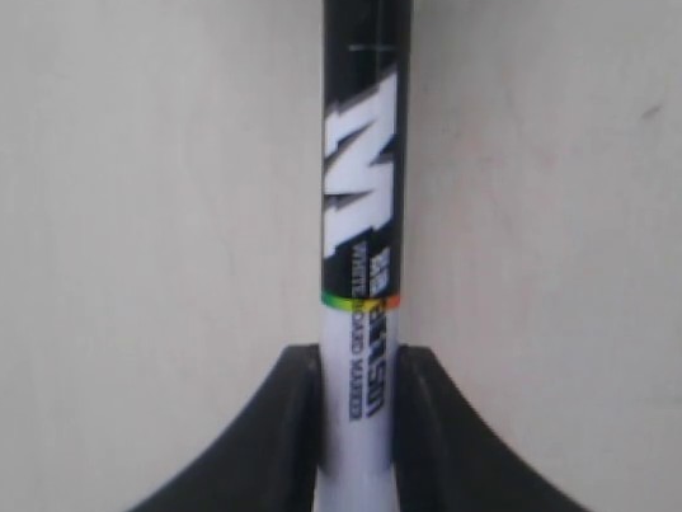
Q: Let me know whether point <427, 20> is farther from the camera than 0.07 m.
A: Yes
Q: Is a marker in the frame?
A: Yes
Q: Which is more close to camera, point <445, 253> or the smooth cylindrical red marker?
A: Smooth cylindrical red marker not visible
